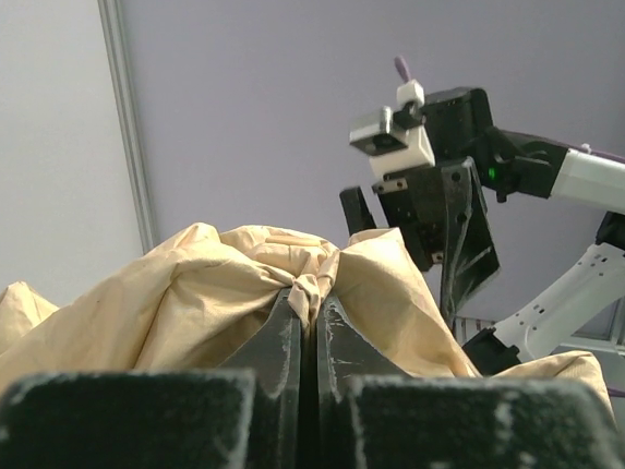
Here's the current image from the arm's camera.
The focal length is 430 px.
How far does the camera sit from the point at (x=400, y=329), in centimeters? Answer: It's roughly 15.0 centimeters from the lens.
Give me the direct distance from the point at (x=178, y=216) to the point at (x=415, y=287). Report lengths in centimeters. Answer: It's about 94.9 centimeters.
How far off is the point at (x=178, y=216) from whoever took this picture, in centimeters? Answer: Close to 102.7 centimeters.
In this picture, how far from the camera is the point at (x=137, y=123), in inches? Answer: The camera is 38.3 inches from the point at (x=137, y=123).
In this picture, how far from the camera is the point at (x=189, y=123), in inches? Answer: Estimated at 37.1 inches.
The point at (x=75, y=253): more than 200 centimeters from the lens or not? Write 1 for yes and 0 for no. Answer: 0
